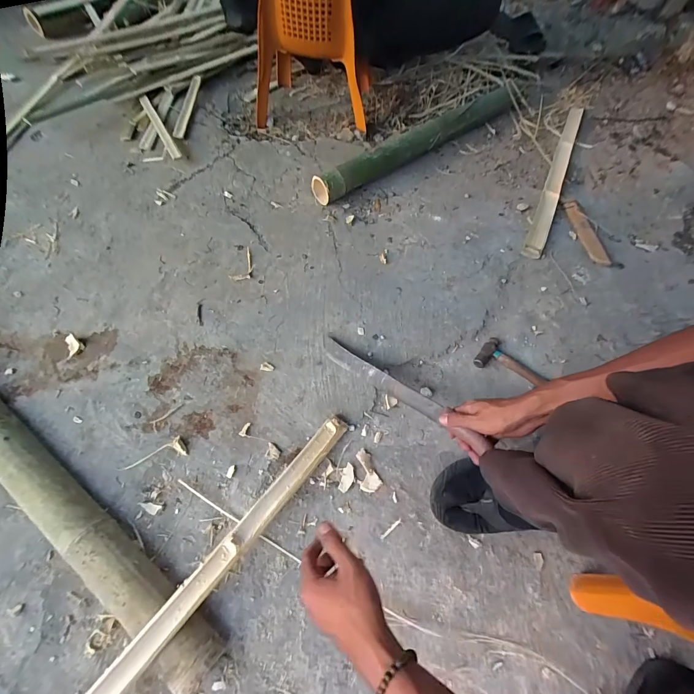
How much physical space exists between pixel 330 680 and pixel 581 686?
0.36m

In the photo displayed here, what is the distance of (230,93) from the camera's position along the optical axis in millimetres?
1247

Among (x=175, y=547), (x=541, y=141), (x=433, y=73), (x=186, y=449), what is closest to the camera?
(x=175, y=547)

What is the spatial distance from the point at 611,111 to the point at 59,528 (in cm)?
198.1

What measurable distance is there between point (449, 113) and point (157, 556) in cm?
140.1

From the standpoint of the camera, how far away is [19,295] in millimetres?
782

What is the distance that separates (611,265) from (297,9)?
108.1 cm

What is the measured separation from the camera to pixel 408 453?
64.1 centimetres

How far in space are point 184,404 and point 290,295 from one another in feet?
1.05

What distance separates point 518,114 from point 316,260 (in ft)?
3.27

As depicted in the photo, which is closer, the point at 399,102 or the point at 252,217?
the point at 252,217

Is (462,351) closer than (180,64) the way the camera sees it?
Yes

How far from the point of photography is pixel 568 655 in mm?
513

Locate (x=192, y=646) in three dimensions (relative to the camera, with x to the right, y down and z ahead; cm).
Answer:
(-21.1, 40.9, 46.9)

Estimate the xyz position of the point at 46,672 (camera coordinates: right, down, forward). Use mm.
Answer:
(-420, 456, 480)

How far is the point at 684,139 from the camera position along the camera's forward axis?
122.9cm

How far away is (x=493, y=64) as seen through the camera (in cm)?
122.3

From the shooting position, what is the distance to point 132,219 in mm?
903

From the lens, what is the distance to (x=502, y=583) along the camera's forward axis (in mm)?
550

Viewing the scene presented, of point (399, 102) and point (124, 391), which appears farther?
point (399, 102)

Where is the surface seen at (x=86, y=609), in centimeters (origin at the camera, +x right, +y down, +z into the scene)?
(-38.9, 39.2, 51.3)

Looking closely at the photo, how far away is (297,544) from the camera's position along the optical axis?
0.56 meters

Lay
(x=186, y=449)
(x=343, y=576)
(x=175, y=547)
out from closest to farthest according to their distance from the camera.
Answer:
(x=343, y=576) < (x=175, y=547) < (x=186, y=449)
